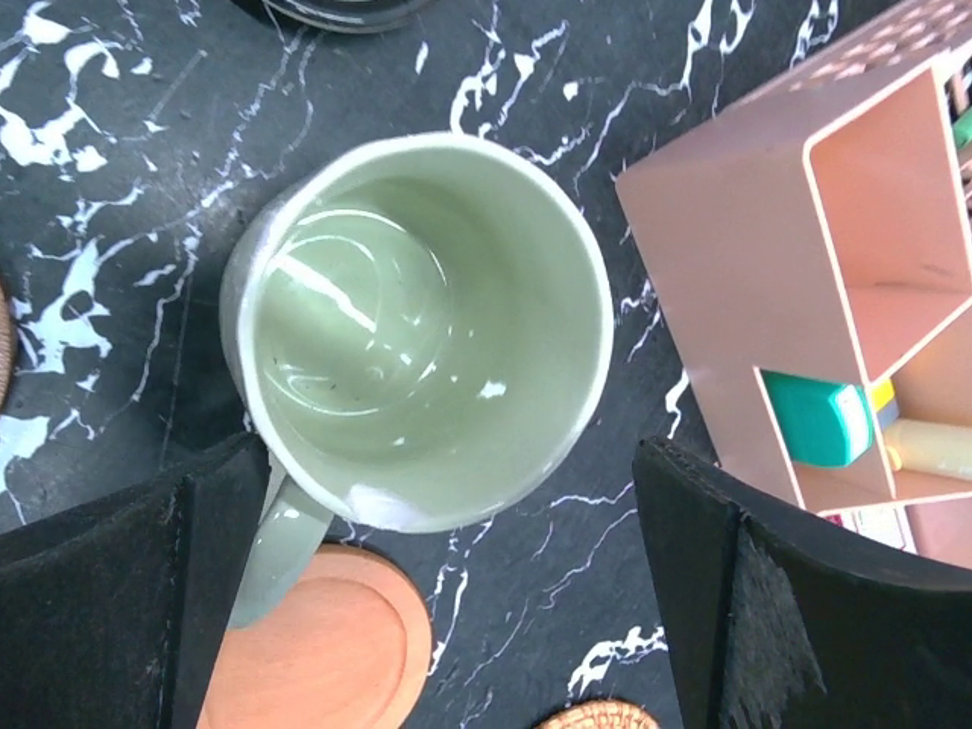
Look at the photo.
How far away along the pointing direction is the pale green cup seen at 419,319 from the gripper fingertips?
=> 6.6 cm from the fingertips.
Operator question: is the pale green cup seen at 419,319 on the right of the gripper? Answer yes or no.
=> no
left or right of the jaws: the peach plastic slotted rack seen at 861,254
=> Right, no doubt.
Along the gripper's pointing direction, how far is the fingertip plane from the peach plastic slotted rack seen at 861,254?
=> Estimated 11.5 cm.
